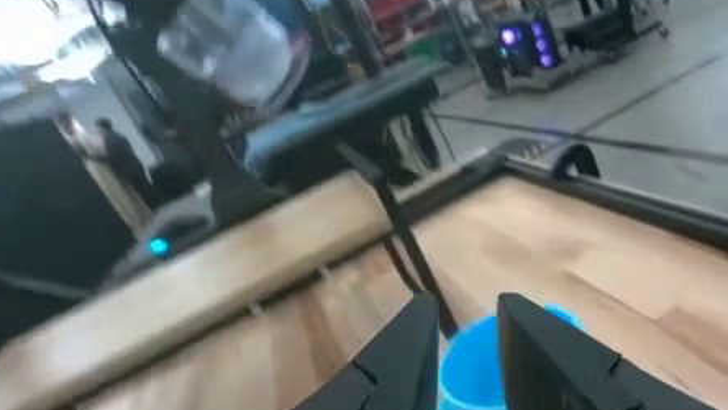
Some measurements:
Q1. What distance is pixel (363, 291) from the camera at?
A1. 66.4 cm

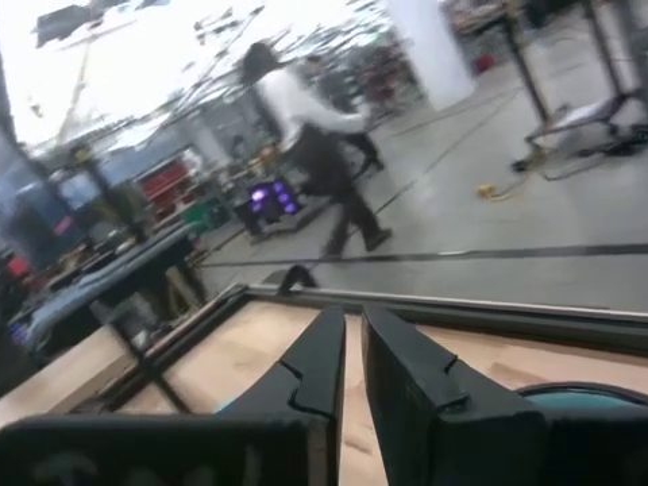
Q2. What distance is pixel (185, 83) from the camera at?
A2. 465.0 cm

